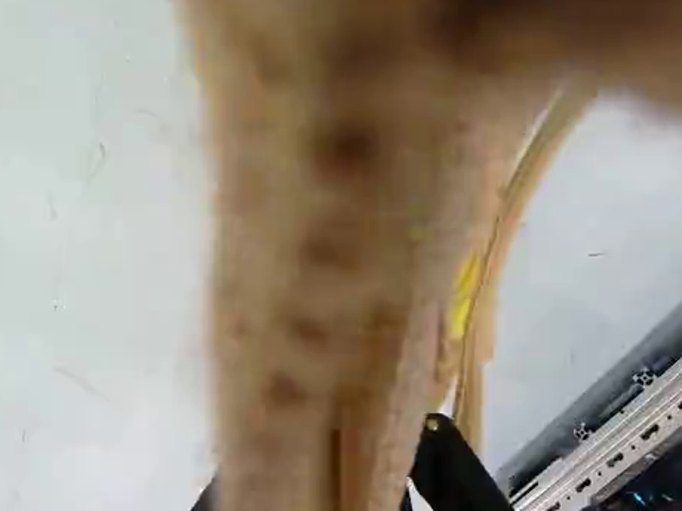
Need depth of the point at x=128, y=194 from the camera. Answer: Approximately 30.4 centimetres.
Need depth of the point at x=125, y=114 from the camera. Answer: Approximately 27.9 centimetres.
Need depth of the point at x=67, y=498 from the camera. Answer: Approximately 46.0 centimetres.
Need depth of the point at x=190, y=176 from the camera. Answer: Approximately 30.0 centimetres.
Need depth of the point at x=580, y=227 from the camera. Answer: Approximately 34.7 centimetres.
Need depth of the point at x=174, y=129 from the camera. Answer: Approximately 28.6 centimetres.
